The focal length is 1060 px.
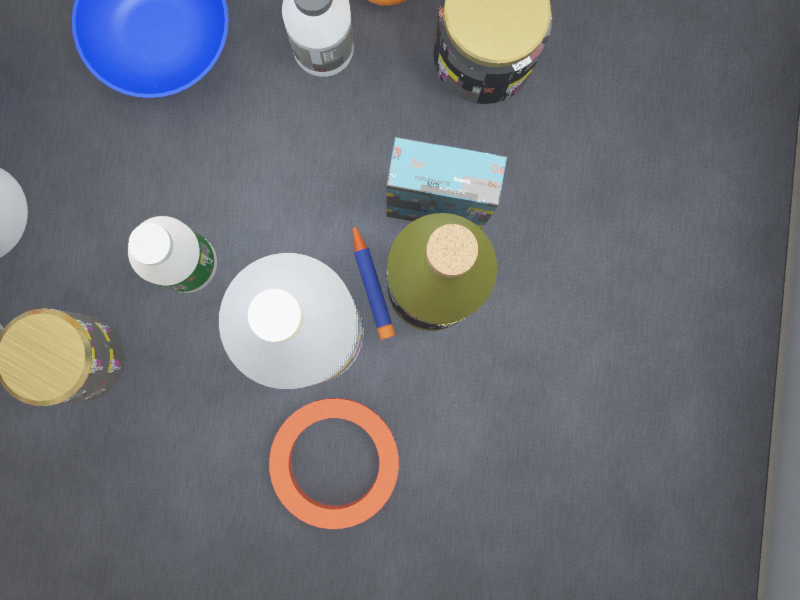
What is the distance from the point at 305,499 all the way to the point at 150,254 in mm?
250

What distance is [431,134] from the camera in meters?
0.93

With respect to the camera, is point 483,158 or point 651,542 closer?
point 483,158

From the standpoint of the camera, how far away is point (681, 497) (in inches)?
35.86

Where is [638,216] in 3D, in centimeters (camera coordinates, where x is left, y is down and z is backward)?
(-20.8, -7.3, -92.5)

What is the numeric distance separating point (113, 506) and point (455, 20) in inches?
19.40

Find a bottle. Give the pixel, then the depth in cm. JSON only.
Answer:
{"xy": [440, 271], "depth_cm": 61.8}

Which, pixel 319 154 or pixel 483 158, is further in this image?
pixel 319 154

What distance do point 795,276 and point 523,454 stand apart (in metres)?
0.28

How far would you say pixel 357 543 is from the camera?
905mm

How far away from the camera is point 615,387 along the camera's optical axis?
3.005ft

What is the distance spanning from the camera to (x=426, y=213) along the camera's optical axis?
86.2 centimetres

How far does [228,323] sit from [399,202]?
215 mm

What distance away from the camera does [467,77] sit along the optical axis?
2.809 feet

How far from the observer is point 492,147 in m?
0.93

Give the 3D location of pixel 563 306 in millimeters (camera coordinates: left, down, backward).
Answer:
(-142, 6, -920)

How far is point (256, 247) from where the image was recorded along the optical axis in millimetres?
920

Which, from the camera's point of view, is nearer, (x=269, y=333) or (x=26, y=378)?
(x=269, y=333)
